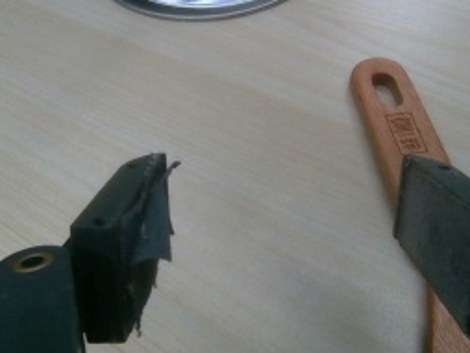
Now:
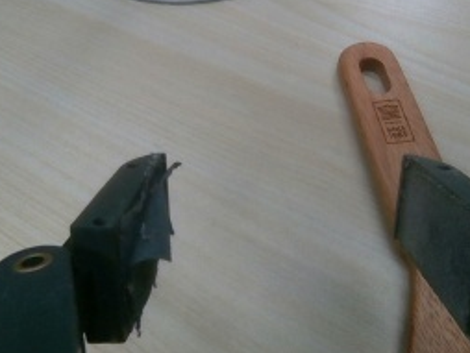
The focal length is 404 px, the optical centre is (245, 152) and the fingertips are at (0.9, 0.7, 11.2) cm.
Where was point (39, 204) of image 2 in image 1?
[62, 213]
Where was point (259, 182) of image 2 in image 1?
[277, 192]
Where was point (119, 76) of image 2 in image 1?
[139, 91]
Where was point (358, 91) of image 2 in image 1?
[371, 104]
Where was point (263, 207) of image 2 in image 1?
[281, 216]
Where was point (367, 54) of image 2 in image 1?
[378, 69]
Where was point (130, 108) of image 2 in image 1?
[150, 121]
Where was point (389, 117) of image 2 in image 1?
[402, 129]
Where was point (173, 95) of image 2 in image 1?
[191, 108]
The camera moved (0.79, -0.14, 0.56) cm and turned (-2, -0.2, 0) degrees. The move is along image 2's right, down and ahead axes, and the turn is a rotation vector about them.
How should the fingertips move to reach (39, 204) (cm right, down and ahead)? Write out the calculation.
Match in image 1: (62, 213)
Lens distortion: small
Corrected for the turn = (62, 213) rotated by (2, 0.2, 0) degrees = (65, 199)
Parallax in x = 65 - 39 = 26 px
Pixels from centre = 65 - 245 = -180 px
Depth = (focal length × move right - pixels from centre × move ahead) / parallax = (404 × 0.79 - (-180) × 0.56) / 26 = (319.16 - (-100.8)) / 26 = 419.96 / 26 = 16.2 cm
Right of the camera = (x - centre x) × depth / focal length = (39 - 245) × 16.2 / 404 = -8.3 cm
Down from the camera = (y - centre y) × depth / focal length = (204 - 152) × 16.2 / 404 = 2.1 cm
Offset = (right, down, depth) - fingertips = (-8.3, 2.1, 16.2) - (0.9, 0.7, 11.2) = (-9.2, 1.4, 5.0) cm
Between the fingers? no
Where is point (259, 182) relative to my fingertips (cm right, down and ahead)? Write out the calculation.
Match in image 1: (277, 192)
Lens distortion: small
Corrected for the turn = (277, 192) rotated by (2, 0.2, 0) degrees = (278, 178)
Parallax in x = 278 - 259 = 19 px
Pixels from centre = 278 - 245 = 33 px
Depth = (focal length × move right - pixels from centre × move ahead) / parallax = (404 × 0.79 - 33 × 0.56) / 19 = (319.16 - 18.48) / 19 = 300.68 / 19 = 15.8 cm
Right of the camera = (x - centre x) × depth / focal length = (259 - 245) × 15.8 / 404 = 0.5 cm
Down from the camera = (y - centre y) × depth / focal length = (182 - 152) × 15.8 / 404 = 1.2 cm
Offset = (right, down, depth) - fingertips = (0.5, 1.2, 15.8) - (0.9, 0.7, 11.2) = (-0.4, 0.5, 4.6) cm
Between the fingers? no
